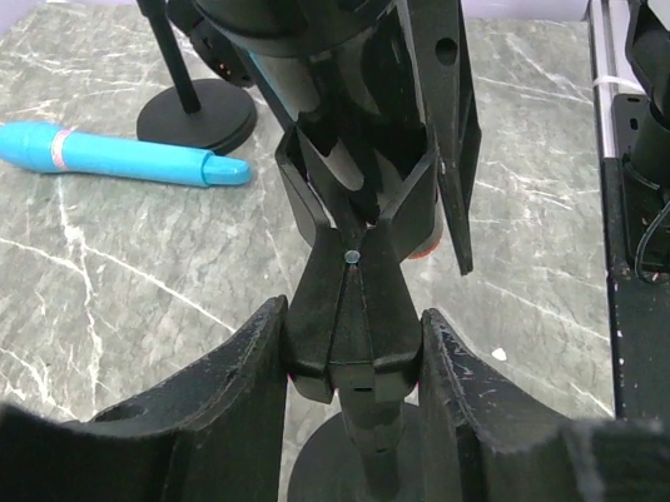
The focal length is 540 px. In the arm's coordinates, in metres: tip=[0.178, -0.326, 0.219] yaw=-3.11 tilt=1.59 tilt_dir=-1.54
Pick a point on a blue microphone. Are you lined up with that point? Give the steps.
Blue microphone: pixel (117, 157)
Going straight down, the gripper lands at: (359, 317)
Gap right in the image ~ -0.240 m
Gap up in the image ~ 0.281 m
Image right, in the arm's axes = (cos(yaw), sin(yaw)) = (cos(-3.11), sin(-3.11)) = (-1.000, -0.032)
Image up, in the arm's axes = (-sin(yaw), cos(yaw)) = (0.032, -1.000)
Move = gap right * image right + gap up * image up = -0.240 * (-1.000, -0.032) + 0.281 * (0.032, -1.000) = (0.249, -0.273) m
New position = tip + move = (0.178, -0.326) + (0.249, -0.273) = (0.427, -0.599) m
Length of the move = sqrt(0.249**2 + (-0.273)**2) = 0.369 m
Lined up (within 0.02 m)? 0.369 >= 0.02, so no
